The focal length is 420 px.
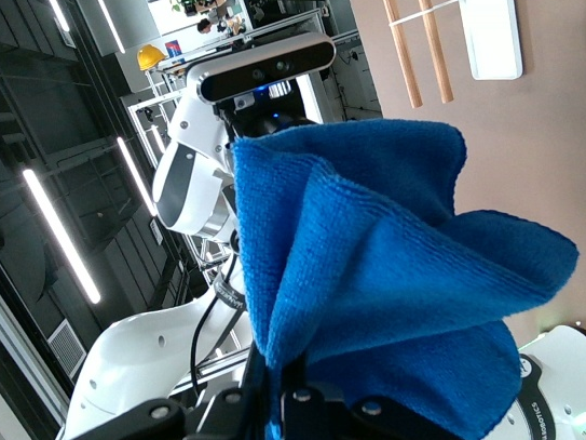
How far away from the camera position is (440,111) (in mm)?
810

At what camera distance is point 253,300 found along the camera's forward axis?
0.468 ft

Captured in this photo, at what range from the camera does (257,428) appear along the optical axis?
12.2 cm

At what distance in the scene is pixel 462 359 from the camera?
0.160m

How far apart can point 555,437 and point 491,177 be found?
411mm

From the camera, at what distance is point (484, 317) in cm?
14.3

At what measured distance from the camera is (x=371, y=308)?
147 mm

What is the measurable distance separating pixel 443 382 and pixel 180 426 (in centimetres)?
9.9

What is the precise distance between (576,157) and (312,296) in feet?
1.698

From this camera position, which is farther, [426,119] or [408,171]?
[426,119]

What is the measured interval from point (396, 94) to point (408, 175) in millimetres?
899

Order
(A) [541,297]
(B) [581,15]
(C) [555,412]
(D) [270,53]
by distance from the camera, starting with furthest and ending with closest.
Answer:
(C) [555,412] > (B) [581,15] > (D) [270,53] > (A) [541,297]

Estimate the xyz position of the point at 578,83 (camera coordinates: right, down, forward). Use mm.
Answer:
(329, -157, 463)

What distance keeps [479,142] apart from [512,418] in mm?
438

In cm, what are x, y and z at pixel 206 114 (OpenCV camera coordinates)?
(-6.8, -8.4, 33.1)

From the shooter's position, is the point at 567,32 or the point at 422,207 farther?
the point at 567,32

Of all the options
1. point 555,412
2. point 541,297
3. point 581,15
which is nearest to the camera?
point 541,297

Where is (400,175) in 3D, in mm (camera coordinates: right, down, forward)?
(43, -18, 166)

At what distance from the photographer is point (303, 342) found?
0.458ft

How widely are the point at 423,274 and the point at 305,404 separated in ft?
0.183

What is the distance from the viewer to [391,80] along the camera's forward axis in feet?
3.260

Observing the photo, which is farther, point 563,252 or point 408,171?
point 408,171

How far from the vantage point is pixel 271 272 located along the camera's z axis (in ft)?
0.464
